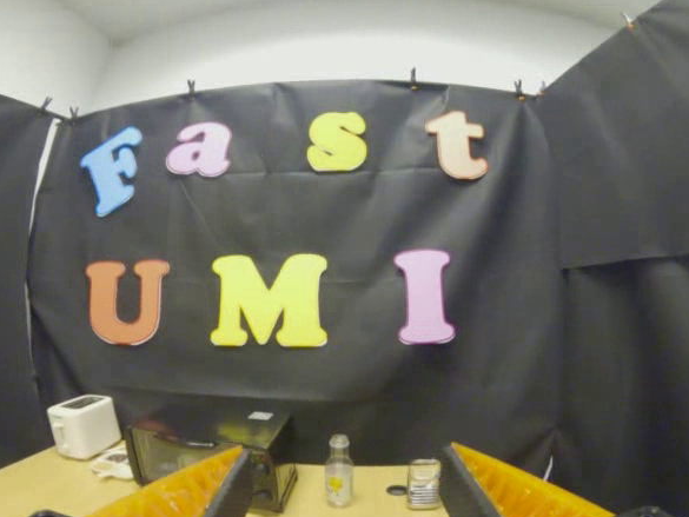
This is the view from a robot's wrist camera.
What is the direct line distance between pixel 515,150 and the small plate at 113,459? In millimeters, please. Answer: 1618mm
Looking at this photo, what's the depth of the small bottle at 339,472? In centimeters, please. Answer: 65.0cm
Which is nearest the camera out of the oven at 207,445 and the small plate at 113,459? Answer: The oven
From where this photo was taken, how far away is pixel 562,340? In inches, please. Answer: 38.7in
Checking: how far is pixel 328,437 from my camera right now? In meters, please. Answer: 0.986m
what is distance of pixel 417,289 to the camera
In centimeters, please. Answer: 107.1cm
